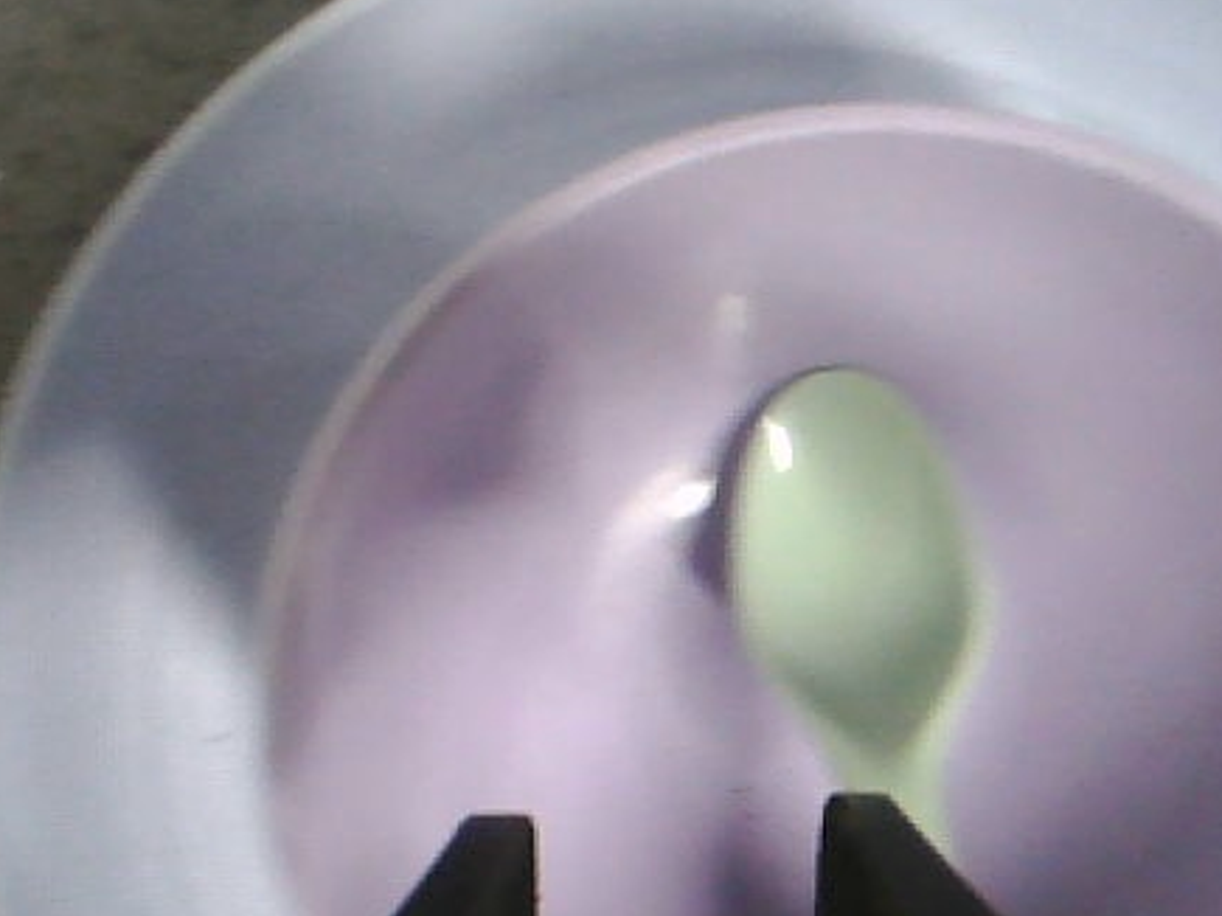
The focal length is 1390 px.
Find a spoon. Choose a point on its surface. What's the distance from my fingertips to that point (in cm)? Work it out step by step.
Where the fingertips would meet: pixel (670, 895), depth ≈ 12.0 cm
Spoon: pixel (858, 566), depth ≈ 19.0 cm
Forward = object depth - fingertip depth = 19.0 - 12.0 = 7.0 cm
Right of the fingertips ≈ 2.6 cm
Down from the fingertips ≈ -2.8 cm
Straight-line distance = √(forward² + right² + down²) = √(7.0² + 2.6² + (-2.8)²) = 8.0 cm
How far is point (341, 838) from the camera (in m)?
0.166
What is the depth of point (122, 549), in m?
0.186
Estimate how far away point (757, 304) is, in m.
0.177
